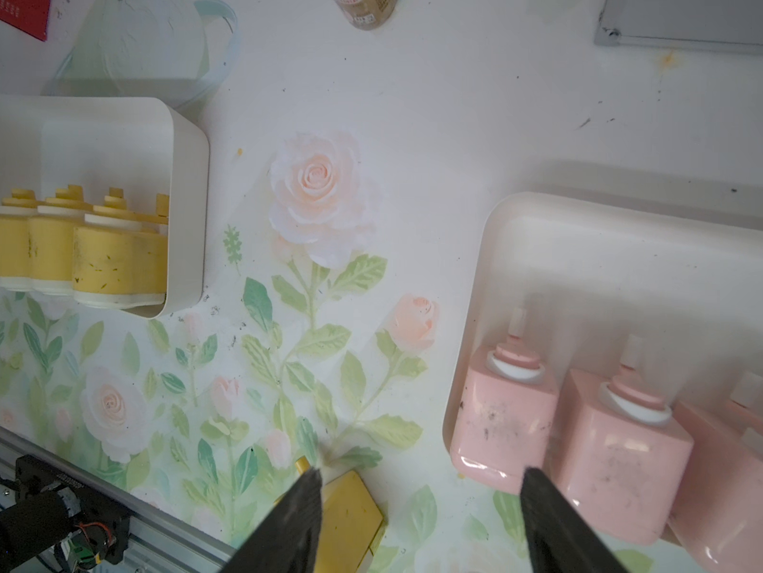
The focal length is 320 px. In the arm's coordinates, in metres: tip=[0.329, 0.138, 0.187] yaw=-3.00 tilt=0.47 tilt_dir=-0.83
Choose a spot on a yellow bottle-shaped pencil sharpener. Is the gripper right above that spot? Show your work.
Yellow bottle-shaped pencil sharpener: pixel (122, 239)
Going straight down, the gripper lands at: (469, 377)
Offset right in the image ≈ -0.288 m
Offset up in the image ≈ 0.083 m
Image right, in the arm's axes = (cos(yaw), sin(yaw)) = (cos(-3.00), sin(-3.00)) = (-0.990, -0.141)
Image up, in the arm's axes = (-sin(yaw), cos(yaw)) = (0.141, -0.990)
Move = offset right · image right + offset up · image up = -0.288 · (-0.990, -0.141) + 0.083 · (0.141, -0.990) = (0.297, -0.042) m
Goal = tip + move = (0.329, 0.138) + (0.297, -0.042) = (0.626, 0.096) m
Length of the move = √(0.297² + (-0.042)²) = 0.300 m
Lined up (within 0.02 m)? 0.300 ≥ 0.02, so no
